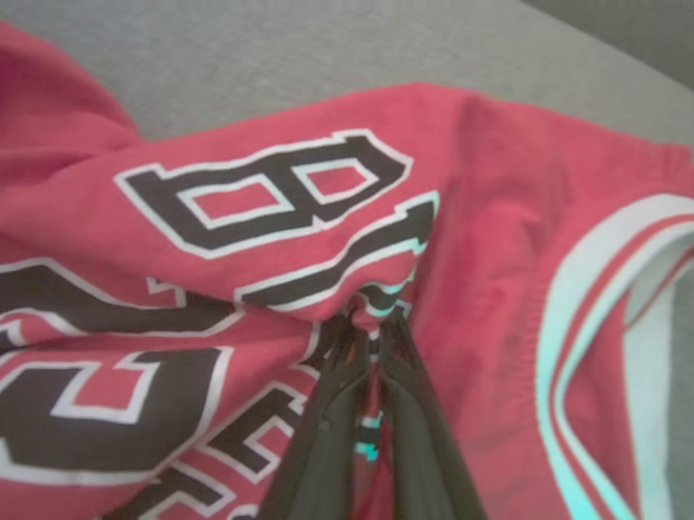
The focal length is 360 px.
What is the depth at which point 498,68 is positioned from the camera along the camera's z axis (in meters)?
0.167

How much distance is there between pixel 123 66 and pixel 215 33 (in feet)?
0.135

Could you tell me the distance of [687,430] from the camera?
106mm

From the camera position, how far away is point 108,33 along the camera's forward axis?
166 mm

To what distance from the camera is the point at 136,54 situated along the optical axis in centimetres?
16.1

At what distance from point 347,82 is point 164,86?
7.5 centimetres

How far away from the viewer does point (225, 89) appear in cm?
15.4

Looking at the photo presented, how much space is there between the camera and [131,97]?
151mm

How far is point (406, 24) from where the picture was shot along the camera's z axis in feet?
0.578

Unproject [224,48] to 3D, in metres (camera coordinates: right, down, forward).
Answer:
(-0.053, -0.091, 0.163)

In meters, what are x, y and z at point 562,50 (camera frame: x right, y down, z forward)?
(0.108, -0.106, 0.178)

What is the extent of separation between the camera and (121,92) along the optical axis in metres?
0.152

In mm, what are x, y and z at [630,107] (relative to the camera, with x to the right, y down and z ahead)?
(136, -73, 164)

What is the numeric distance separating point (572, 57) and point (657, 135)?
0.056 meters

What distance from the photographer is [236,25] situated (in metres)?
0.169
